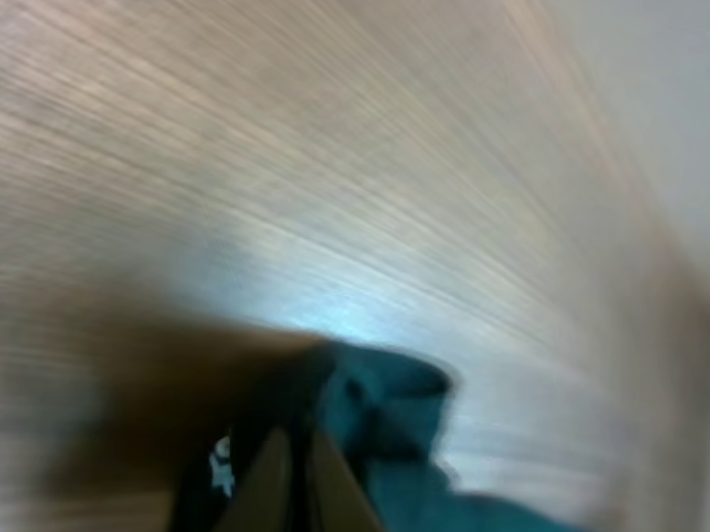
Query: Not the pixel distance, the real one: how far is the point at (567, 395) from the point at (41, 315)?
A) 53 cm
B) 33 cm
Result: B
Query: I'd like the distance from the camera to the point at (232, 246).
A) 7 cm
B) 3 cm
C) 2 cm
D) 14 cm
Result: D
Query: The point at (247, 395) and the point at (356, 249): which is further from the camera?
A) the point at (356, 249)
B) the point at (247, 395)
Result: A
